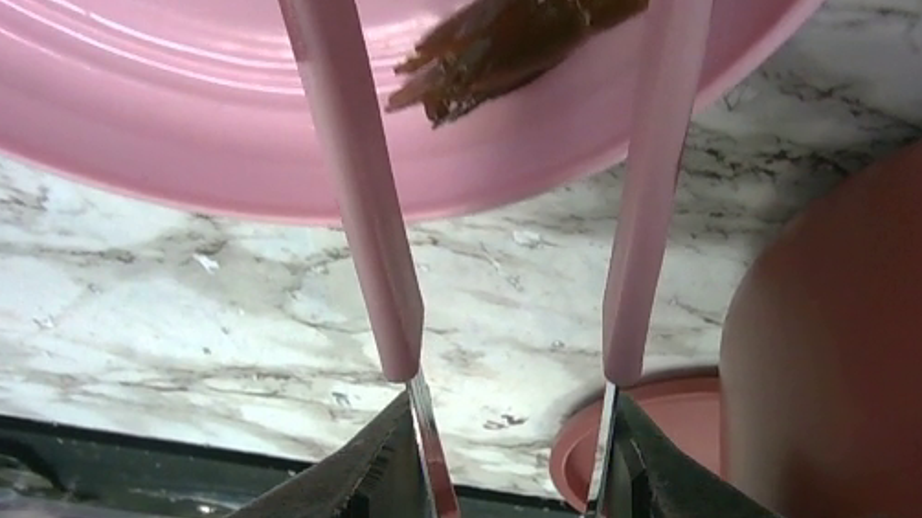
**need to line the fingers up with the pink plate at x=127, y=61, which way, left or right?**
left

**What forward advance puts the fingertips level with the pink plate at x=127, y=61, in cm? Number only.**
5.0

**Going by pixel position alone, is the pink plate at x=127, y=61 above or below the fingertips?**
above

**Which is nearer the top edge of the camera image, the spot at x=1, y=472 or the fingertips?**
the fingertips

